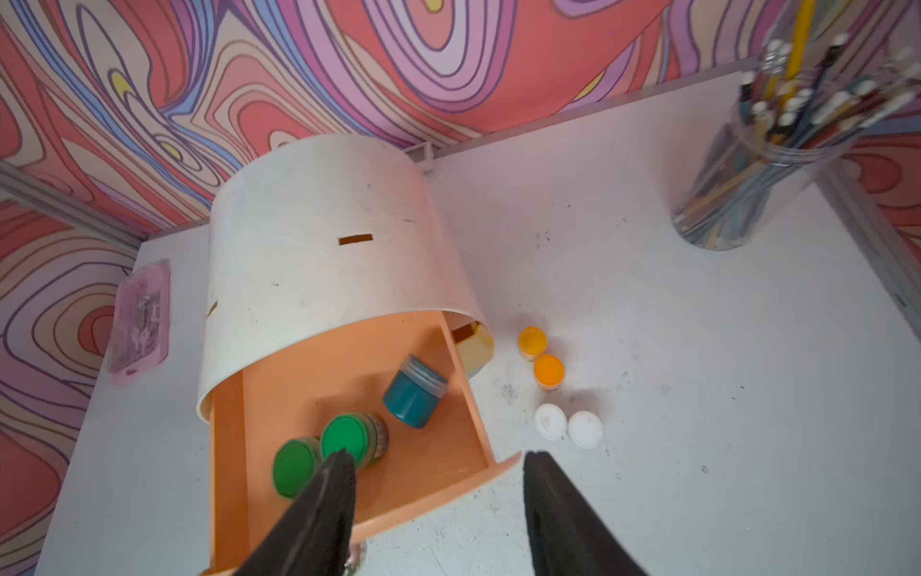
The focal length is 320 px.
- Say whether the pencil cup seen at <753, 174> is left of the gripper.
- No
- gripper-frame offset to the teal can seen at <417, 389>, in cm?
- 2.0 centimetres left; 7.3 centimetres down; 11.0 centimetres forward
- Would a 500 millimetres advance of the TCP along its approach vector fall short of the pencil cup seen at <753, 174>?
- No
